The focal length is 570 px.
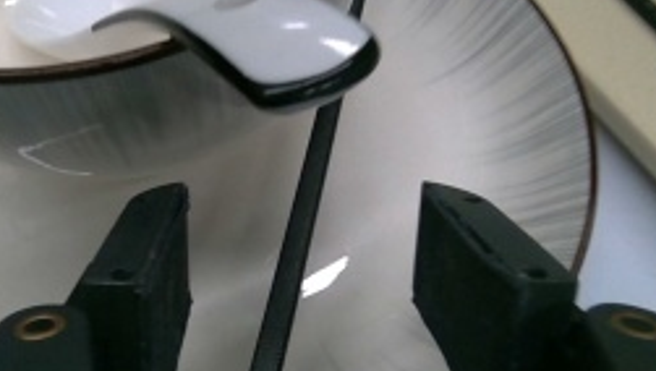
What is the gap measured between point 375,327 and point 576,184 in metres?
0.053

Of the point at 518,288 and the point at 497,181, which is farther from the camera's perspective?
the point at 497,181

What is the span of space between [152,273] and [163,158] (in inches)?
1.46

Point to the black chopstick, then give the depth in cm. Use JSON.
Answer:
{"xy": [294, 275], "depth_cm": 13.5}

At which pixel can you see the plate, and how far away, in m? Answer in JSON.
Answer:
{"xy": [500, 105], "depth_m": 0.156}

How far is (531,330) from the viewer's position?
73mm

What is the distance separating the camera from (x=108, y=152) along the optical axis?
99 millimetres

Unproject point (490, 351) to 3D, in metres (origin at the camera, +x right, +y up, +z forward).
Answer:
(0.021, -0.022, 0.077)

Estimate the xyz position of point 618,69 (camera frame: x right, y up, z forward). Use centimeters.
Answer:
(8.6, 3.5, 18.4)

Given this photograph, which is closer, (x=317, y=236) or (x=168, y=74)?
(x=168, y=74)

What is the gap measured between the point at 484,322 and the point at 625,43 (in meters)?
0.145

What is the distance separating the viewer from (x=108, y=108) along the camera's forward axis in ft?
0.287

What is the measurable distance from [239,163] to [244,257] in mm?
28

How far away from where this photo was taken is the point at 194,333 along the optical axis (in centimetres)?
12.8

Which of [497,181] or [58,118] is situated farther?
[497,181]

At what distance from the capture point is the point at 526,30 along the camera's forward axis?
156mm

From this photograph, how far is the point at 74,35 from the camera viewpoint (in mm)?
137

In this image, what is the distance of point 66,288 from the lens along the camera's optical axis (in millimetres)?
130

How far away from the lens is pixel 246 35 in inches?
2.64
